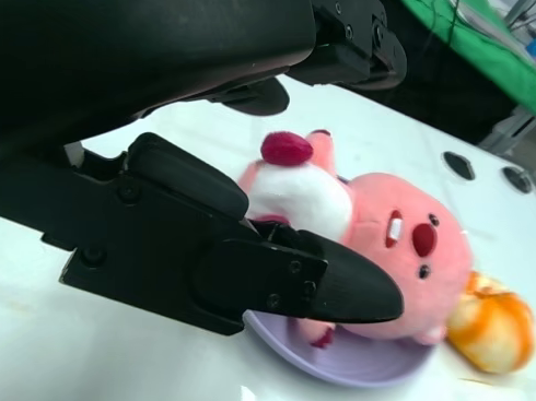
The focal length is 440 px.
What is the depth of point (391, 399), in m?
0.316
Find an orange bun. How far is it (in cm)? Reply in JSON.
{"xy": [492, 327], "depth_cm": 37.3}
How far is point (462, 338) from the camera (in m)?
0.379
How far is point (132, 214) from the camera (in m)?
0.087
